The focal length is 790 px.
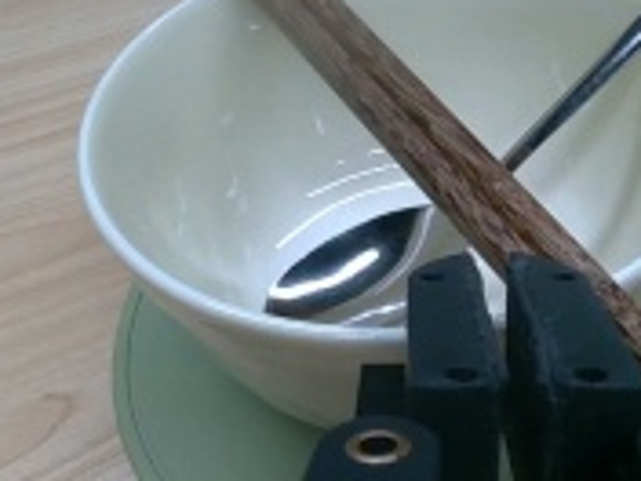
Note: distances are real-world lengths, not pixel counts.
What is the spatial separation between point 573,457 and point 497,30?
0.144 m

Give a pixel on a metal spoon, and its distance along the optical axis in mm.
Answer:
(351,267), 179 mm

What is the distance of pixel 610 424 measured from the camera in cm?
6.8

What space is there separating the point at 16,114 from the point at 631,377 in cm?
26.2

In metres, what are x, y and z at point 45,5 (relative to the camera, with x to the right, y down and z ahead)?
(-0.111, -0.095, 0.343)

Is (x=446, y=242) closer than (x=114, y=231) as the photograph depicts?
No

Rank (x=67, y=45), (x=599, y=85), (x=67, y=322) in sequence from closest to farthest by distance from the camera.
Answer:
(x=599, y=85)
(x=67, y=322)
(x=67, y=45)

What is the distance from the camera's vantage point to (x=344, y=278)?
17.8cm

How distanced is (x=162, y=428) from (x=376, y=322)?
0.056 metres

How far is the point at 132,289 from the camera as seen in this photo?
21.6 centimetres

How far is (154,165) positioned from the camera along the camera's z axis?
0.172 metres

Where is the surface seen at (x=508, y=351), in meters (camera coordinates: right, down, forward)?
(0.021, 0.013, 0.088)

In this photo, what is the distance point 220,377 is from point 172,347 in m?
0.016

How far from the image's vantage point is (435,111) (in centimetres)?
12.1

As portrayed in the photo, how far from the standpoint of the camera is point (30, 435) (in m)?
0.192

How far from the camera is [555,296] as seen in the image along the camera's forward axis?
8.3 cm

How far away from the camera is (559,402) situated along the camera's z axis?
6.8 centimetres

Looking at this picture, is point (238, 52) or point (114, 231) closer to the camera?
point (114, 231)
